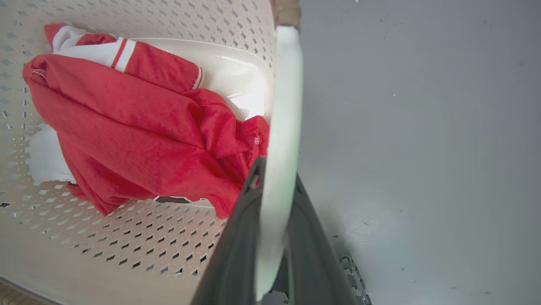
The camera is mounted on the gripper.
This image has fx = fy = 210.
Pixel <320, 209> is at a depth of 46 centimetres.
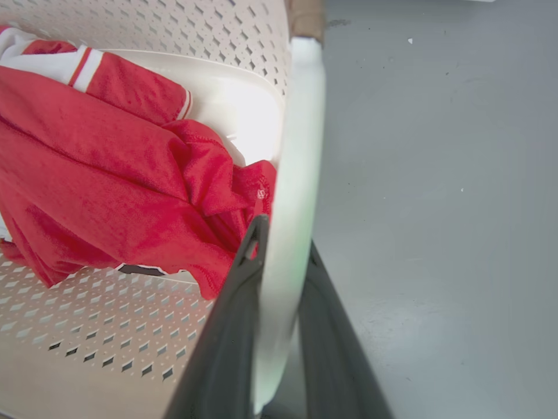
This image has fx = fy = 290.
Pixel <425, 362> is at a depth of 40 centimetres.
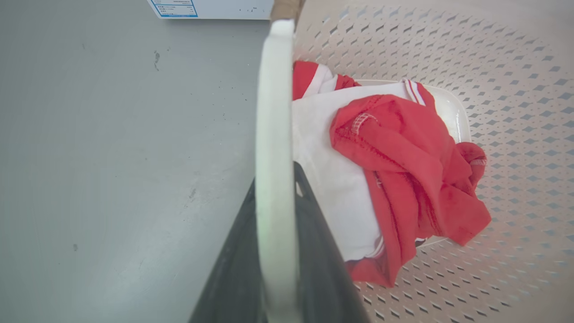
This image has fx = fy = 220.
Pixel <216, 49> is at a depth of 47 centimetres.
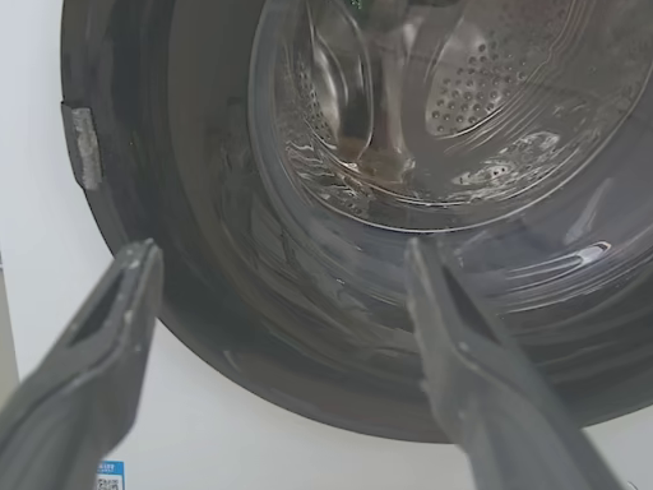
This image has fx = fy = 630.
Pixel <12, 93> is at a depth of 34 centimetres.
